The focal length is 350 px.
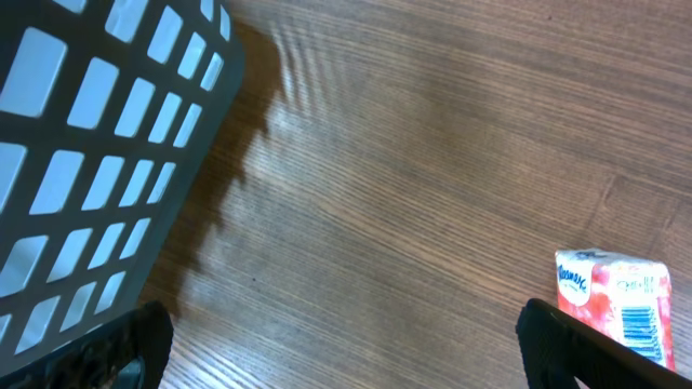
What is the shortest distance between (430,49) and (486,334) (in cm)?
18.8

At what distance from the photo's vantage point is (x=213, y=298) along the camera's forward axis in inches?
9.88

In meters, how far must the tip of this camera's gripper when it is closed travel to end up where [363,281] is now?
0.14

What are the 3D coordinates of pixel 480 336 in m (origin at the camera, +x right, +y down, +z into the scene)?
(0.085, 0.089, 0.221)

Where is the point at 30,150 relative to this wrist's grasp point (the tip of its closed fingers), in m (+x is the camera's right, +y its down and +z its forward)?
(-0.104, -0.049, 0.020)

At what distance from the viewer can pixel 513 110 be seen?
0.728 feet

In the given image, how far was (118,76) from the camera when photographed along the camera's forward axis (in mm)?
137

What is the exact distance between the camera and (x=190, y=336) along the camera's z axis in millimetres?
253

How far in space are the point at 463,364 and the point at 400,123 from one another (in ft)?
0.53

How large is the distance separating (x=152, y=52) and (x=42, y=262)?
9.8 centimetres

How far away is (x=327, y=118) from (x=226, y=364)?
7.39 inches

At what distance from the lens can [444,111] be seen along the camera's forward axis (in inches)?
9.01

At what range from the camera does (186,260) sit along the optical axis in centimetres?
25.5

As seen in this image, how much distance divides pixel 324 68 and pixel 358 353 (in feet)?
0.64

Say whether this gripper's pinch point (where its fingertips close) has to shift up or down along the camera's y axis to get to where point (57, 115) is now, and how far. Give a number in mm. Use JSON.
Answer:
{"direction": "up", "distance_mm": 61}

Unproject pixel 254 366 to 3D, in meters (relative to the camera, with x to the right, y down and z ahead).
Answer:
(-0.065, 0.120, 0.245)

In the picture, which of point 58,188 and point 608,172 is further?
point 608,172

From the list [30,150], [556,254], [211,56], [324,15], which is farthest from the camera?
[324,15]

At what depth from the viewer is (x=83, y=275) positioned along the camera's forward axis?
170 millimetres

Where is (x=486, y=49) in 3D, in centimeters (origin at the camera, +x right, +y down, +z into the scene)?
(9.0, -9.5, 22.6)

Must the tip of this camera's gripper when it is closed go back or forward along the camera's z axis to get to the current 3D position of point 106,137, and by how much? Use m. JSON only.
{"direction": "forward", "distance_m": 0.050}

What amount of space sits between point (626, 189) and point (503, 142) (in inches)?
3.03

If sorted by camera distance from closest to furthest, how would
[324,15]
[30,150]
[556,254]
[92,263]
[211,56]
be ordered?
[30,150] < [92,263] < [211,56] < [556,254] < [324,15]

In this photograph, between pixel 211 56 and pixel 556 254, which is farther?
pixel 556 254

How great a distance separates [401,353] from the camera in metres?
0.23

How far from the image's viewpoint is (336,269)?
23.7cm
